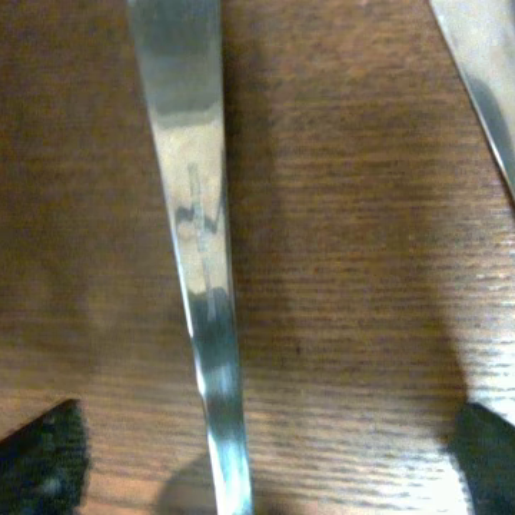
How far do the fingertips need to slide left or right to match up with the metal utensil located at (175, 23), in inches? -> It's 0.7 in to the left.
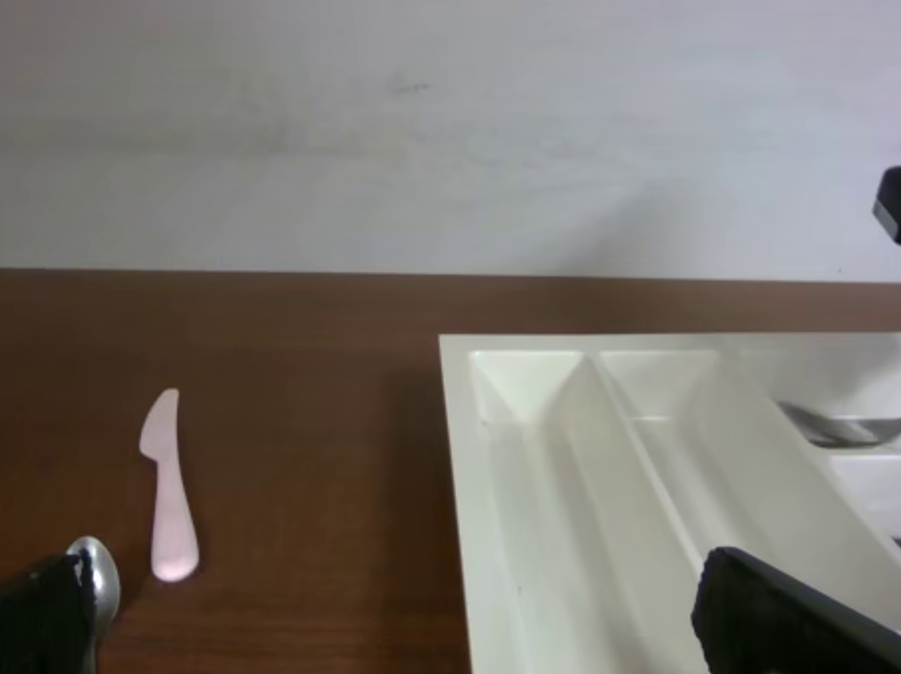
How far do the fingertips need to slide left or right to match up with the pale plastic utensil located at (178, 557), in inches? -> It's 4.1 in to the left.
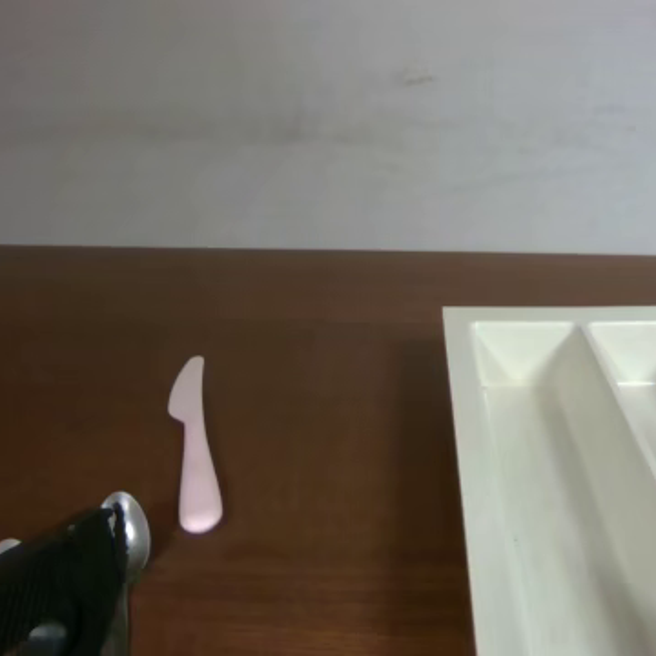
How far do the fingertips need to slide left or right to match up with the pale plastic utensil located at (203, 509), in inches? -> It's 4.1 in to the left.
